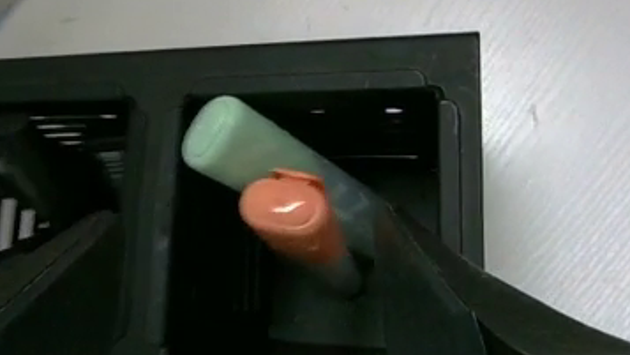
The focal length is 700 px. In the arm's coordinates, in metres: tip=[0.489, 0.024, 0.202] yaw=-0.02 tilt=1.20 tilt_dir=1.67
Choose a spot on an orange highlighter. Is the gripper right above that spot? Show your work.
Orange highlighter: at (286, 207)
Where the gripper would land: (382, 292)
Gap right in the image ≈ 0.000 m
Gap up in the image ≈ 0.010 m
Image right, in the arm's axes = (cos(yaw), sin(yaw)) = (cos(-0.02), sin(-0.02)) = (1.000, -0.020)
Image up, in the arm's axes = (-sin(yaw), cos(yaw)) = (0.020, 1.000)
Move = gap right * image right + gap up * image up = 0.000 * (1.000, -0.020) + 0.010 * (0.020, 1.000) = (0.000, 0.010) m
Target = tip + move = (0.489, 0.024) + (0.000, 0.010) = (0.489, 0.034) m
Distance to move = sqrt(0.000^2 + 0.010^2) = 0.010 m
Lined up (within 0.02 m)? 0.010 < 0.02, so yes
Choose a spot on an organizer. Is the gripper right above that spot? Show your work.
Organizer: at (396, 110)
Where the gripper would land: (382, 292)
Gap right in the image ≈ 0.025 m
Gap up in the image ≈ 0.045 m
Image right, in the arm's axes = (cos(yaw), sin(yaw)) = (cos(-0.02), sin(-0.02)) = (1.000, -0.020)
Image up, in the arm's axes = (-sin(yaw), cos(yaw)) = (0.020, 1.000)
Move = gap right * image right + gap up * image up = 0.025 * (1.000, -0.020) + 0.045 * (0.020, 1.000) = (0.026, 0.044) m
Target = tip + move = (0.489, 0.024) + (0.026, 0.044) = (0.515, 0.068) m
Distance to move = sqrt(0.026^2 + 0.044^2) = 0.051 m
Lined up (within 0.02 m)? 0.051 >= 0.02, so no
